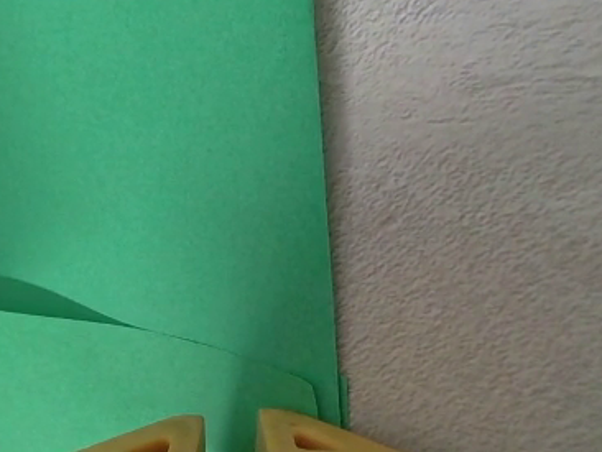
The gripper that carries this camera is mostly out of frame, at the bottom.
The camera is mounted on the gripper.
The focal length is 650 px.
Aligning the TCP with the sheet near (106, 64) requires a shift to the left.
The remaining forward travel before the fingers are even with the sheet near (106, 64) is 3 cm.
